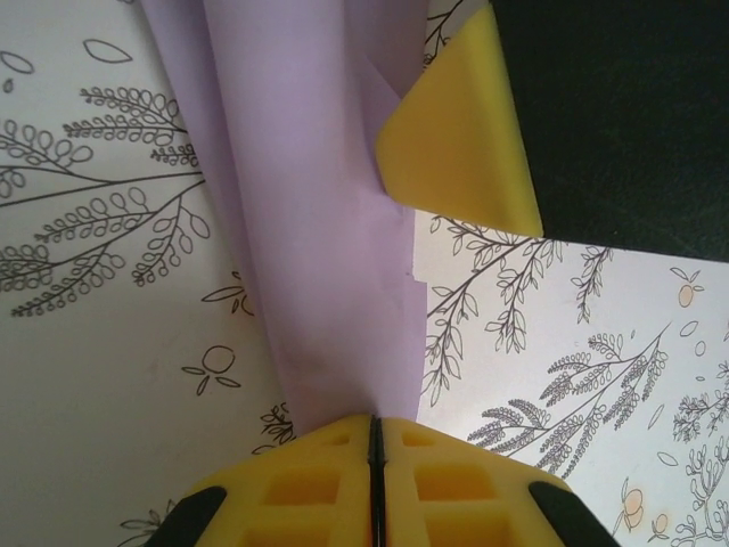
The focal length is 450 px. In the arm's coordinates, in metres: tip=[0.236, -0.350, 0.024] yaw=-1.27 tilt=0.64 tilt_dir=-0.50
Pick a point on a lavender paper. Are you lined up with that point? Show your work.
Lavender paper: at (285, 84)
Going straight down, the gripper lands at: (359, 424)
Error right in the image ≈ -0.019 m
Error up in the image ≈ 0.070 m
Image right, in the arm's axes = (cos(yaw), sin(yaw)) = (cos(-1.27), sin(-1.27)) = (0.296, -0.955)
Image up, in the arm's axes = (-sin(yaw), cos(yaw)) = (0.955, 0.296)
Move = error right × image right + error up × image up = -0.019 × (0.296, -0.955) + 0.070 × (0.955, 0.296) = (0.061, 0.039) m
Target = tip + move = (0.236, -0.350) + (0.061, 0.039) = (0.297, -0.311) m
Distance to move = √(0.061² + 0.039²) = 0.072 m
Lined up (within 0.02 m)? 0.072 ≥ 0.02, so no
